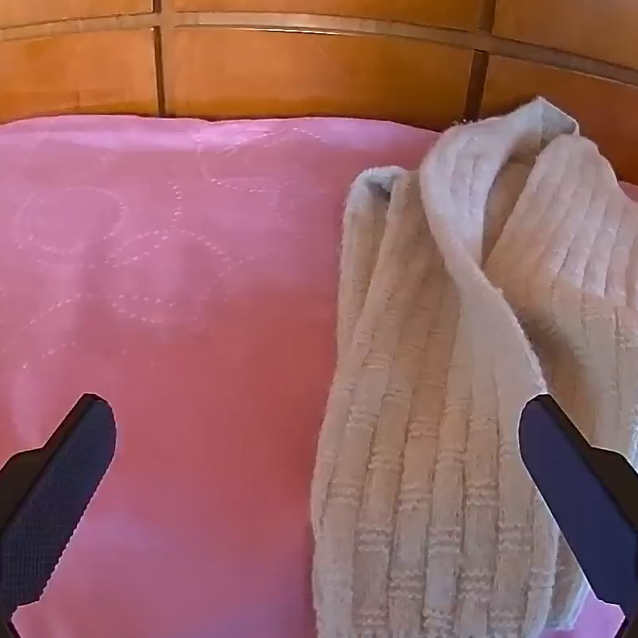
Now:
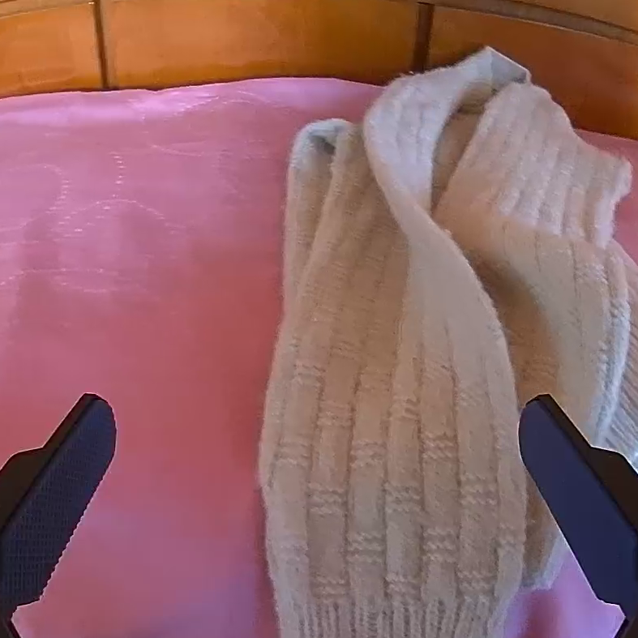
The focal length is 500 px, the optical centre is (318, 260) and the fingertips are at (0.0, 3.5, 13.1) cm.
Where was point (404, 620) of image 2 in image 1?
out of view
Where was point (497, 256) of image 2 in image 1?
[544, 316]
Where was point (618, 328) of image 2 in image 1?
out of view
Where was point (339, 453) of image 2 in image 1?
[387, 495]
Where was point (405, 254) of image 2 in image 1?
[456, 305]
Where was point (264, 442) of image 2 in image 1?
[316, 481]
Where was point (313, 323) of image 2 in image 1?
[368, 370]
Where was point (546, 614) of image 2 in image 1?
out of view
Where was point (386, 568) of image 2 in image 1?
[424, 604]
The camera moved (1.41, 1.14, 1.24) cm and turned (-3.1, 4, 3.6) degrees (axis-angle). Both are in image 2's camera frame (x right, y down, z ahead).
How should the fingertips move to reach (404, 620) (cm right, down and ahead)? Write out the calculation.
Same point in image 1: out of view, so can't triangulate
Depth ≈ 15.0 cm
Right of the camera ≈ 3.2 cm
Down from the camera ≈ 13.5 cm
Offset = (right, down, depth) - fingertips = (3.2, 13.5, 15.0) - (0.0, 3.5, 13.1) = (3.2, 10.0, 1.9) cm
Between the fingers? no
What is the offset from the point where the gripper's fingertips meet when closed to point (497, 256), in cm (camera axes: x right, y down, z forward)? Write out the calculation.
Same point in image 1: (544, 316)
Lens distortion: too large to triangulate
Depth ≈ 26.1 cm
Right of the camera ≈ 9.8 cm
Down from the camera ≈ -0.2 cm
Offset = (right, down, depth) - fingertips = (9.8, -0.2, 26.1) - (0.0, 3.5, 13.1) = (9.8, -3.7, 13.0) cm
Between the fingers? no
